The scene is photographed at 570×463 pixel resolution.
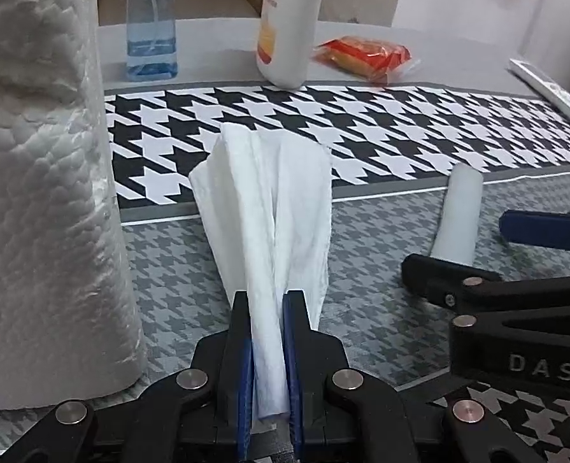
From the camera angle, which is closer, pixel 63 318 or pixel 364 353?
pixel 63 318

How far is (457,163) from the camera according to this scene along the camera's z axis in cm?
23.8

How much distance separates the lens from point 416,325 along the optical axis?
0.162 m

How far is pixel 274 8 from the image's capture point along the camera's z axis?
0.241 metres

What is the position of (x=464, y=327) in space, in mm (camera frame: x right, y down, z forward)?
(53, 29, 105)

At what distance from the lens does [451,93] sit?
33.2 cm

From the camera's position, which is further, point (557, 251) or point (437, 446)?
point (557, 251)

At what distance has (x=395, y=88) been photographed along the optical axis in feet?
1.040

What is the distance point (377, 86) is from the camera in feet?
1.027

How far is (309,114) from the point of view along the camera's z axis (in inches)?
10.33

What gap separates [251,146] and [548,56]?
6.849 feet

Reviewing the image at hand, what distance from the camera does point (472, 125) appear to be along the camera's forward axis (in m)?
0.297

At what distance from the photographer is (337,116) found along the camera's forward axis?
26.6 centimetres

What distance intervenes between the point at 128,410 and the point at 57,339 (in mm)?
26

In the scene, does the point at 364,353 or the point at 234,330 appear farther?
the point at 364,353

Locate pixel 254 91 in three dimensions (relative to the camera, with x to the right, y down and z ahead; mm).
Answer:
(-22, -102, 274)

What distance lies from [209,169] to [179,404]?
0.105 metres

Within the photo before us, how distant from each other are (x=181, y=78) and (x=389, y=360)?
0.793 feet

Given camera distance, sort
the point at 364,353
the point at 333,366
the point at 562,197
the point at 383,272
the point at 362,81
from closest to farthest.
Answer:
the point at 333,366 → the point at 364,353 → the point at 383,272 → the point at 562,197 → the point at 362,81

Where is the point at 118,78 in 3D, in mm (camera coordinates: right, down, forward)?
(-127, -115, 263)

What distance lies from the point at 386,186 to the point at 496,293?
11.3 centimetres

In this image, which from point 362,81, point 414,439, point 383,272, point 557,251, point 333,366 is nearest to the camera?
point 414,439

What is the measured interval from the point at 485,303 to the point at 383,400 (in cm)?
6.9
